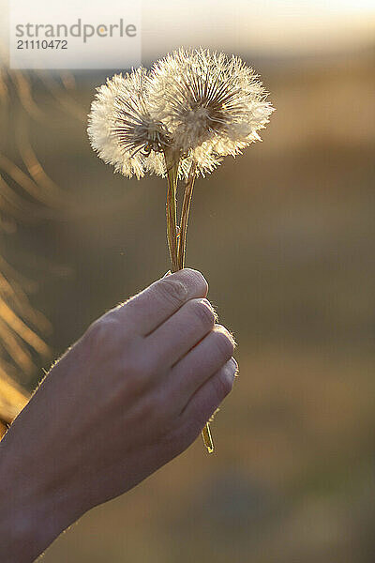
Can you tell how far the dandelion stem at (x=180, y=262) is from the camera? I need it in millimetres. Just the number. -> 431
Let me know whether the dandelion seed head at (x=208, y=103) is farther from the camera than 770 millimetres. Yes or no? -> No
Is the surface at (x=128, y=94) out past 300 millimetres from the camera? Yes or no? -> Yes
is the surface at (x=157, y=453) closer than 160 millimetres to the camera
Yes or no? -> No
